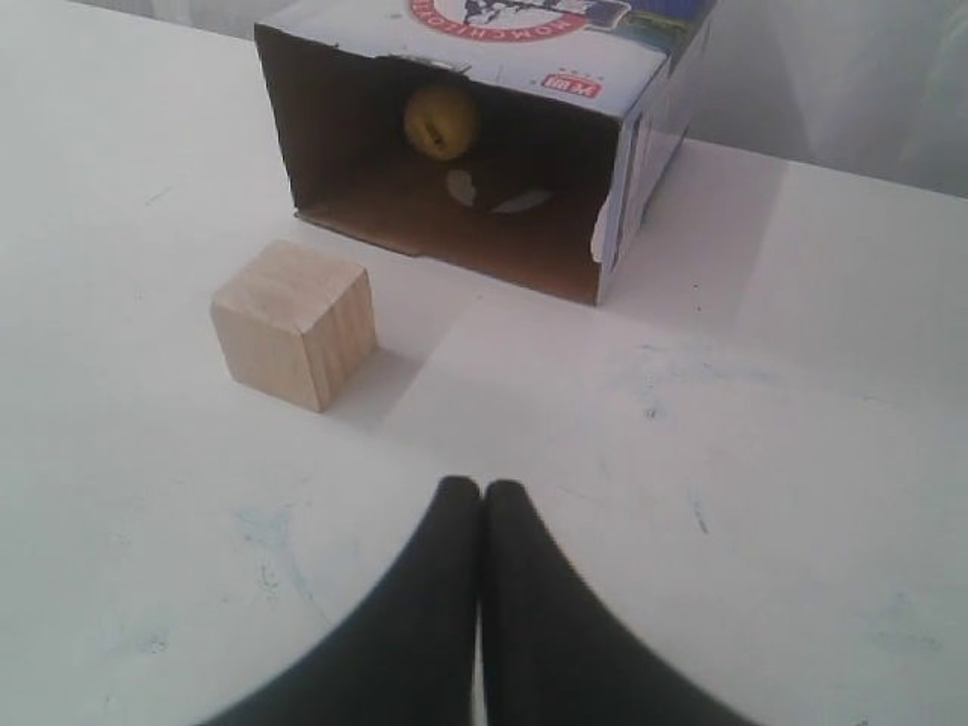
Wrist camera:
Q1. In terms of the image's left and right, which way does the box at x=583, y=86 go to reach the cube at x=294, y=316?
A: left
B: right
A1. A: left

Q2. To drag the box at x=583, y=86 across to the cube at x=294, y=316, does it go up or down in the image?
A: up
B: down
A2. B: down

Q3. Is the cube at x=294, y=316 more than 2 inches wide from edge to edge?
A: Yes
B: No
A3. A: Yes

